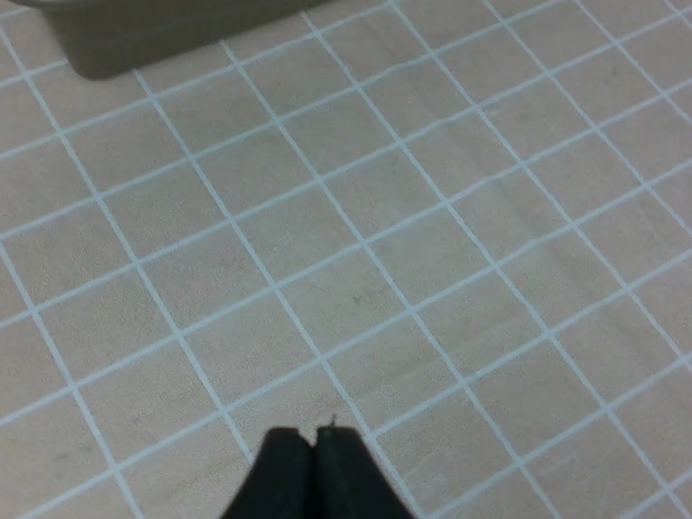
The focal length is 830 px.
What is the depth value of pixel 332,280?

roughly 0.373 meters

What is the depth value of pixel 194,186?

roughly 0.386 meters

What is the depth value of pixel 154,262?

roughly 0.364 meters

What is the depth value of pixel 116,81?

roughly 0.409 meters

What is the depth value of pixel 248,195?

roughly 0.389 meters

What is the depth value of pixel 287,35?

roughly 0.441 meters

